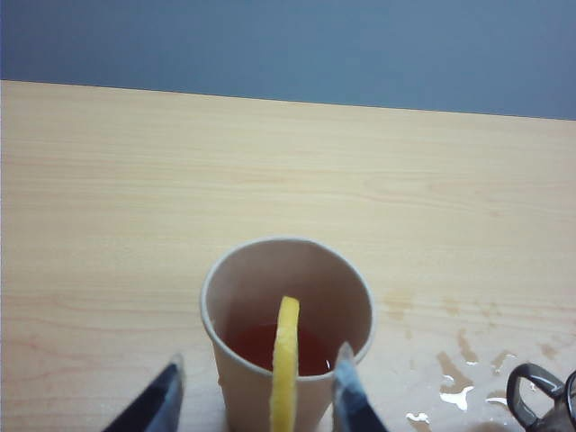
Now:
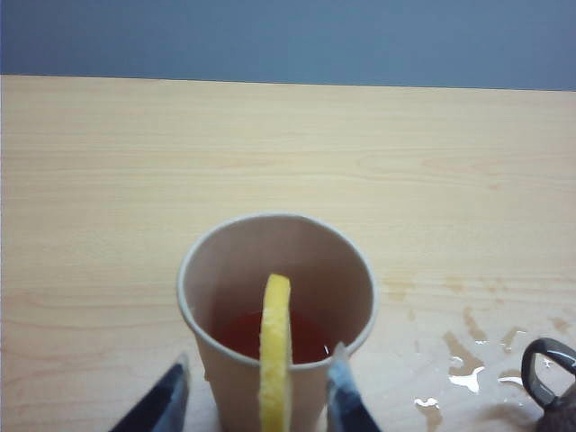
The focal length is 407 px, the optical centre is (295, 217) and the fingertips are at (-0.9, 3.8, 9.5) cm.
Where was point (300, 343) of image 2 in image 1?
[305, 356]
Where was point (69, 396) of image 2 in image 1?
[93, 392]
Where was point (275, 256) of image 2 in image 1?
[285, 276]
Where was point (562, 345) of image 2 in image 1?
[544, 371]
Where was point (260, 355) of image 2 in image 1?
[273, 367]
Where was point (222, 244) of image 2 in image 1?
[239, 263]
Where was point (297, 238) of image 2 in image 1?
[306, 260]
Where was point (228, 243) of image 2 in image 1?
[244, 262]
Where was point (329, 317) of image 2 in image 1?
[332, 333]
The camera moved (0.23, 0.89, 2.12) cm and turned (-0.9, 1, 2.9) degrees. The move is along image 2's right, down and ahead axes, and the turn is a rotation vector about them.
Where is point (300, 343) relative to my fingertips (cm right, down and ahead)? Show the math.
Match in image 1: (305, 356)
Lens distortion: small
Without the rotation = (305, 356) rotated by (0.9, -1, -2.9) degrees = (305, 348)
Disparity in x = 305 − 300 = 5 px, too small to triangulate
Depth by eye ≈ 20.4 cm
Right of the camera = (x − centre x) × depth / focal length = (300 − 295) × 20.4 / 407 = 0.3 cm
Down from the camera = (y − centre y) × depth / focal length = (343 − 217) × 20.4 / 407 = 6.3 cm
Offset = (right, down, depth) − fingertips = (0.3, 6.3, 20.4) − (-0.9, 3.8, 9.5) = (1.2, 2.5, 10.9) cm
If I closed now, would that point be between the fingertips? no
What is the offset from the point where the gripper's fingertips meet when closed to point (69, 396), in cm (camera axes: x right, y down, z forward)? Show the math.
Match in image 1: (93, 392)
Lens distortion: small
Without the rotation = (93, 392) rotated by (0.9, -1, -2.9) degrees = (94, 396)
Disparity in x = 94 − 69 = 25 px
Pixels from centre = 94 − 295 = -201 px
Depth = (focal length × move right − pixels from centre × move ahead) / disparity = (407 × 0.23 − (-201) × 2.12) / 25 = (93.61 − (-426.12)) / 25 = 519.73 / 25 = 20.8 cm
Right of the camera = (x − centre x) × depth / focal length = (69 − 295) × 20.8 / 407 = -11.5 cm
Down from the camera = (y − centre y) × depth / focal length = (396 − 217) × 20.8 / 407 = 9.1 cm
Offset = (right, down, depth) − fingertips = (-11.5, 9.1, 20.8) − (-0.9, 3.8, 9.5) = (-10.6, 5.3, 11.3) cm
If I closed now, would that point be between the fingertips? no
